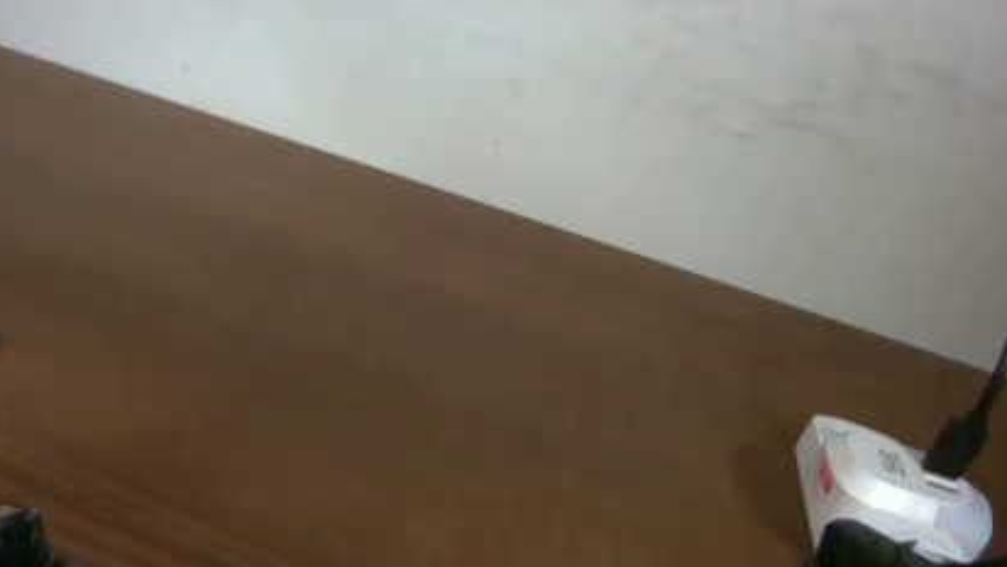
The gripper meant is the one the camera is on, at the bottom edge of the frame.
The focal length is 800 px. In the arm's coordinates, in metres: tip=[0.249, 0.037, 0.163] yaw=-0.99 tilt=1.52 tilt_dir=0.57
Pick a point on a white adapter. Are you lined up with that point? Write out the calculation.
White adapter: at (866, 482)
Going straight down, the gripper lands: below the image
Offset right in the image ≈ 0.212 m
Offset up in the image ≈ 0.187 m
Image right, in the arm's axes = (cos(yaw), sin(yaw)) = (cos(-0.99), sin(-0.99)) = (0.549, -0.836)
Image up, in the arm's axes = (-sin(yaw), cos(yaw)) = (0.836, 0.549)
Move = offset right × image right + offset up × image up = 0.212 × (0.549, -0.836) + 0.187 × (0.836, 0.549) = (0.273, -0.075) m
Target = tip + move = (0.249, 0.037) + (0.273, -0.075) = (0.522, -0.038) m
Distance to move = √(0.273² + (-0.075)²) = 0.283 m
Lined up (within 0.02 m)? 0.283 ≥ 0.02, so no
